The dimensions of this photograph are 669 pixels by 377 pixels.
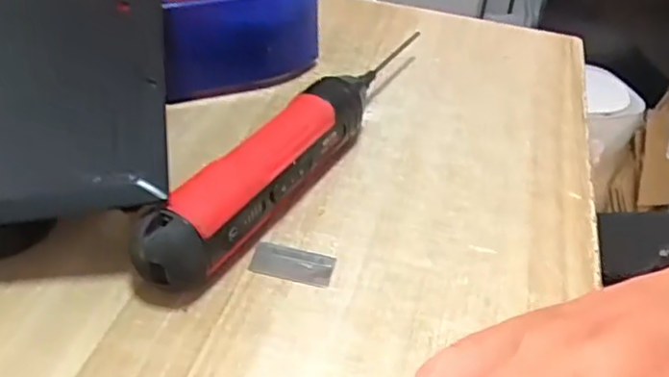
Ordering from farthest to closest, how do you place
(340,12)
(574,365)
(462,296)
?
1. (340,12)
2. (462,296)
3. (574,365)

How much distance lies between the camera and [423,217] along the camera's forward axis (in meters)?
0.339

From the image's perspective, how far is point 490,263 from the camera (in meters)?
0.319

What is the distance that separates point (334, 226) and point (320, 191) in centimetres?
2.7

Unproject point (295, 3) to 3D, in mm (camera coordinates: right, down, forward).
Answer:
(-25, -119, 415)

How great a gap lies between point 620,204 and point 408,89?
1001mm

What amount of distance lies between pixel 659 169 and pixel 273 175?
124.4cm

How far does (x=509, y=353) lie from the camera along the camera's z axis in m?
0.190

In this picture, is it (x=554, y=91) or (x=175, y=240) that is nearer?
(x=175, y=240)

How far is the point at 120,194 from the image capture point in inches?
10.84

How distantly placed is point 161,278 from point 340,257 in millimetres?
87

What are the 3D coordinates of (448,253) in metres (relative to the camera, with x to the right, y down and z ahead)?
(0.057, 0.032, 0.322)

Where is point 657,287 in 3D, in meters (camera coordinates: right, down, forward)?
(0.101, 0.031, 0.202)

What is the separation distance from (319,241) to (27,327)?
0.135 m

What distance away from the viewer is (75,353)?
26.0 cm

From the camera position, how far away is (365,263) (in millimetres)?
311

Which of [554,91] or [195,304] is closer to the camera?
[195,304]

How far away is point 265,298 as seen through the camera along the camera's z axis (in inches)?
11.44

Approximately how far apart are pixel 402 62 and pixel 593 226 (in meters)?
0.184

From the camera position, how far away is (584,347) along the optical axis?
17.9 centimetres

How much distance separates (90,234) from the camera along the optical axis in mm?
305

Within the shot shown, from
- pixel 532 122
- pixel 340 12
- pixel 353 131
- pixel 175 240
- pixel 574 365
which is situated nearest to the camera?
pixel 574 365

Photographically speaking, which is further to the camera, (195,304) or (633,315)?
(195,304)
